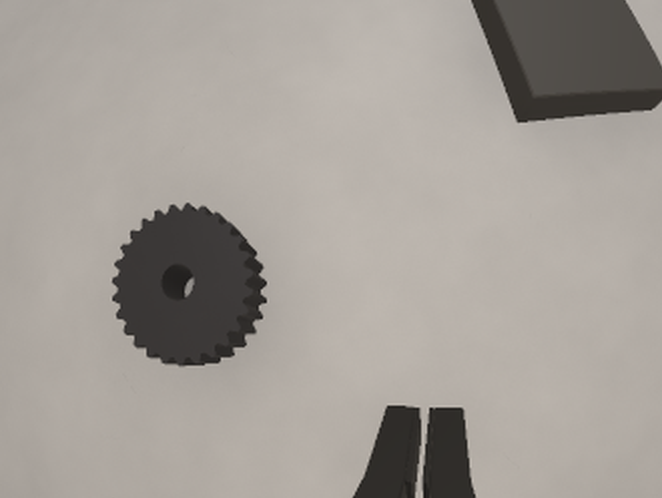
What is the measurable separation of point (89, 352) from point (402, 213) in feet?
0.499

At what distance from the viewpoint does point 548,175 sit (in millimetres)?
174

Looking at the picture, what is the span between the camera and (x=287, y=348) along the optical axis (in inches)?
6.55

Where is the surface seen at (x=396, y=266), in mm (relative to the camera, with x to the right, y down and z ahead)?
(26, 7, 170)

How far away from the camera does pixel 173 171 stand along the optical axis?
188mm

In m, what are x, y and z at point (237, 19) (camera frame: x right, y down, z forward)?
(-0.056, -0.119, 0.208)

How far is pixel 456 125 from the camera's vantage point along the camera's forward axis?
0.183 meters

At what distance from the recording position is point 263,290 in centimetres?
17.2

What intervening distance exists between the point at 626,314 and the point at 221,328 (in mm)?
166

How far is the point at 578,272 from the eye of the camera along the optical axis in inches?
6.40

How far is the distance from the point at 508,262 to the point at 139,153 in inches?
6.89

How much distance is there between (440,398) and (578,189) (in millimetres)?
112

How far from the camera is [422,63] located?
19.2 centimetres

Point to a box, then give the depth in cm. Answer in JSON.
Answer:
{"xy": [564, 43], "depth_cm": 16.4}

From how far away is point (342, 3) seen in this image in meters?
0.205

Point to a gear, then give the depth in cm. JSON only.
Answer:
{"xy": [167, 278], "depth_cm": 15.8}
